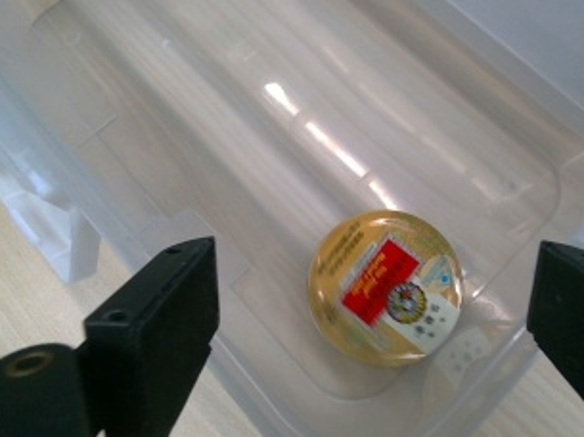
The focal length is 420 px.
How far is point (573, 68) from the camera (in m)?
0.252
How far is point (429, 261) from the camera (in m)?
0.185
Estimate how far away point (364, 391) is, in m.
0.203
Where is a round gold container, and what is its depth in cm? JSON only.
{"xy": [385, 267], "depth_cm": 18.5}
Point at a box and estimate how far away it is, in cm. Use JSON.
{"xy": [238, 119], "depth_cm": 24.2}
